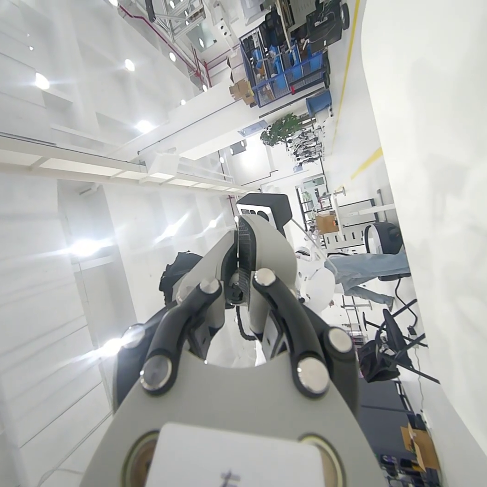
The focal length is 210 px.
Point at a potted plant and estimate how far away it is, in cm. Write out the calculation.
Location: (289, 124)
Endpoints: (264, 144), (298, 117)
Size in the image = √((298 - 264)² + (144 - 117)²) = 43 px
Real size ≈ 108.9 cm
Depth = focal length × real size / size in the image = 210 × 108.9 / 43 = 531.8 cm
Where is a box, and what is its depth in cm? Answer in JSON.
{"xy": [326, 223], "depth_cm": 274.3}
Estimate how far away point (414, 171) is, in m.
0.256
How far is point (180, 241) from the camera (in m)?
5.856
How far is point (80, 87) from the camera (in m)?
3.896
